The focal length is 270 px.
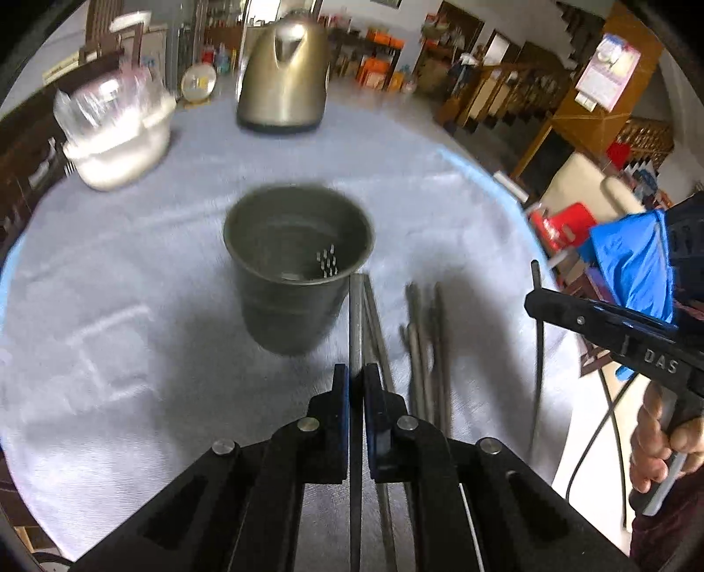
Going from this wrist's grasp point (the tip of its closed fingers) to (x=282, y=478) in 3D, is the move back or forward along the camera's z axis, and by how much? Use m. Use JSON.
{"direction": "back", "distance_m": 0.073}

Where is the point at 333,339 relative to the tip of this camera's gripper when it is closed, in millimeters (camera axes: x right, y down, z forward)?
(-15, -4, 92)

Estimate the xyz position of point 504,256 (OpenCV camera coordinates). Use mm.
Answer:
(226, -67, 348)

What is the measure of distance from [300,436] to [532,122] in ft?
11.475

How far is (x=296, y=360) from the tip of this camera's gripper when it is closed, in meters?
0.087

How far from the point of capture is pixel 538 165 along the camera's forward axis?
162.9cm

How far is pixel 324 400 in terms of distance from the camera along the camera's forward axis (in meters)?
0.097

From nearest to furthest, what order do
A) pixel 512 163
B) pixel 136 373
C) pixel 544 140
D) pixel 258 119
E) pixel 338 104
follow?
pixel 136 373 < pixel 258 119 < pixel 338 104 < pixel 544 140 < pixel 512 163

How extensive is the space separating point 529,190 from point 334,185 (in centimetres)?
219.5

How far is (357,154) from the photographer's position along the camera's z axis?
395mm

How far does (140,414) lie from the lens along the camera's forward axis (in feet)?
0.474

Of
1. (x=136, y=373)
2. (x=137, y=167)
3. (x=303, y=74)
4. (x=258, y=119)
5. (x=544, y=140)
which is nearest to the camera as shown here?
(x=136, y=373)

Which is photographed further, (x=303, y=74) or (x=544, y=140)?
(x=544, y=140)

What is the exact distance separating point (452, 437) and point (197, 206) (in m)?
0.353

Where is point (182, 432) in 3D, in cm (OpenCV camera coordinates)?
(-12.2, 9.5, 15.1)

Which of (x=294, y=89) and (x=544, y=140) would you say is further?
(x=544, y=140)

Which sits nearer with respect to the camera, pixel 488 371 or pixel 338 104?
pixel 488 371

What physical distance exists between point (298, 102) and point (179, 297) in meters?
0.341

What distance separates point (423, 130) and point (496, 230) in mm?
2583

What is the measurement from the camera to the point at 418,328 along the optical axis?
24.9cm

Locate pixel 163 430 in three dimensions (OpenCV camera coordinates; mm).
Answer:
(-137, 94, 146)

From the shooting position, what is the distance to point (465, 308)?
27.9cm

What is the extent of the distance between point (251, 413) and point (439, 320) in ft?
0.627

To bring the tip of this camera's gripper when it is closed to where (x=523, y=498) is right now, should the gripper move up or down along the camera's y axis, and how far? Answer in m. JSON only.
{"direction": "down", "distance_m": 0.019}

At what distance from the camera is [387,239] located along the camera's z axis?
30.1 centimetres

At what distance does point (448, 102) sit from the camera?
90.72 inches

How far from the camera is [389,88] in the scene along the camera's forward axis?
2.975 m
